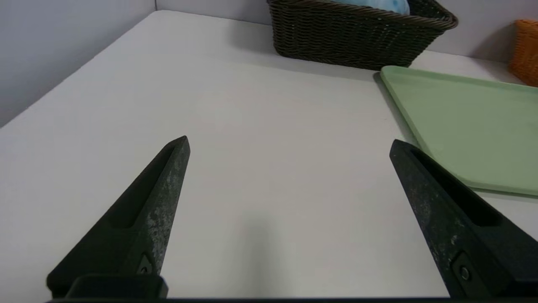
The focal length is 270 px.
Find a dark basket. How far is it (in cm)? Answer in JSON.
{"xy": [329, 32], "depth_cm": 41.2}
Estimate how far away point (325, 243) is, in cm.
20.4
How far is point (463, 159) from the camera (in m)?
0.301
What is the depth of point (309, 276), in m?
0.183
